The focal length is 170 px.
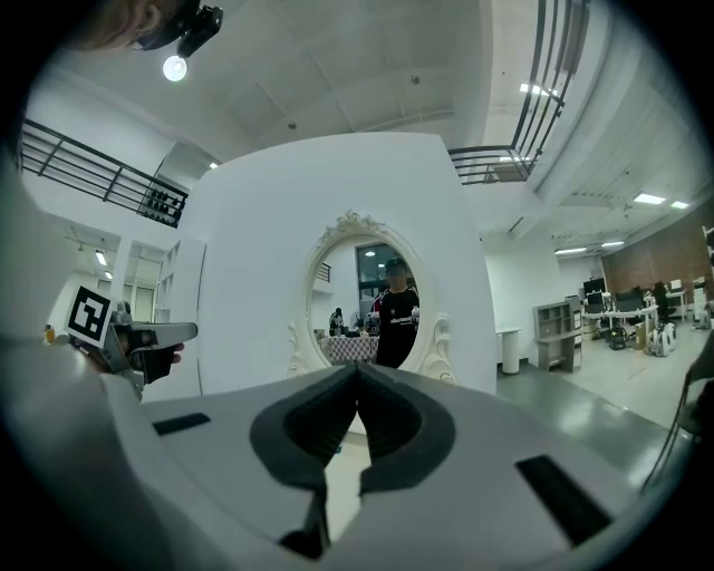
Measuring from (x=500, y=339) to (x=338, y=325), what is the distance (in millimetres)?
3906

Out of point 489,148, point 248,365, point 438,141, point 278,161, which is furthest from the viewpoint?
point 489,148

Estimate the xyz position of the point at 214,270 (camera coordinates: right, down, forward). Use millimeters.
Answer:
(-1076, -98, 1037)

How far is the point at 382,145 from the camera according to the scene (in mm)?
703

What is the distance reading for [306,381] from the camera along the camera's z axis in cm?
8.1

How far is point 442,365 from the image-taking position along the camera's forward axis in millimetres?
461

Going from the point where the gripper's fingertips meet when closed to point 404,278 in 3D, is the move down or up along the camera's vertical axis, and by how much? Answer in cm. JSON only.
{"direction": "up", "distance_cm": 7.2}

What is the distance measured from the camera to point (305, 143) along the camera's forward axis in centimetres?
91.1

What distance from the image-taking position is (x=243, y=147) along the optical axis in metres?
3.062

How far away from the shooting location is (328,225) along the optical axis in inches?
26.31

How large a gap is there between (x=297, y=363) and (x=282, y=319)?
0.678 feet

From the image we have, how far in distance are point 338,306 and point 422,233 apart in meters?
0.426

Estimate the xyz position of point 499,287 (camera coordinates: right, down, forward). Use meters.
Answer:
(2.978, 0.077, 2.936)

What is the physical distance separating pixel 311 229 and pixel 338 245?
0.546ft

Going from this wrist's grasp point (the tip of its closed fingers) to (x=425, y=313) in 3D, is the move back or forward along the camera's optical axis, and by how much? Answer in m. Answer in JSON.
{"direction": "forward", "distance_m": 0.408}

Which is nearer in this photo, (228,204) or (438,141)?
(438,141)

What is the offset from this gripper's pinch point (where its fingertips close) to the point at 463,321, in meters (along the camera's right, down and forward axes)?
(0.346, 0.070, 0.376)

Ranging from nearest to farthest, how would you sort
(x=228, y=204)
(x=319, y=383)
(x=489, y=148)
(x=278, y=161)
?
(x=319, y=383), (x=278, y=161), (x=228, y=204), (x=489, y=148)

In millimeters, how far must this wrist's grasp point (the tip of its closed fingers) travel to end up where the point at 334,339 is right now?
585

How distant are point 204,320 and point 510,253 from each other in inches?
197.53

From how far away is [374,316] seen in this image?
0.621 metres

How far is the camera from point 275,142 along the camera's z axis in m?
3.301

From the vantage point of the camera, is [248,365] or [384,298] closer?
[384,298]

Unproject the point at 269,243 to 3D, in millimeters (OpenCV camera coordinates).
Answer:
(-476, -215, 830)

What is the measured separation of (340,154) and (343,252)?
0.577m

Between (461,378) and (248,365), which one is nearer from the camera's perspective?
(461,378)

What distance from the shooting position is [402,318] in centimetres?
57.5
